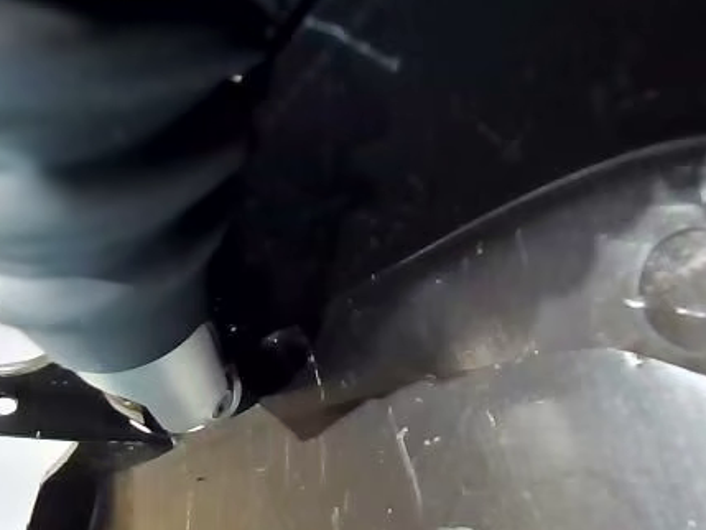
**distance camera pixel x=553, y=481
A. 95 millimetres B. 158 millimetres**
A

**distance camera pixel x=693, y=168
A. 54 millimetres B. 95 millimetres**
B

**distance camera pixel x=543, y=145
A. 102 millimetres B. 52 millimetres**
A

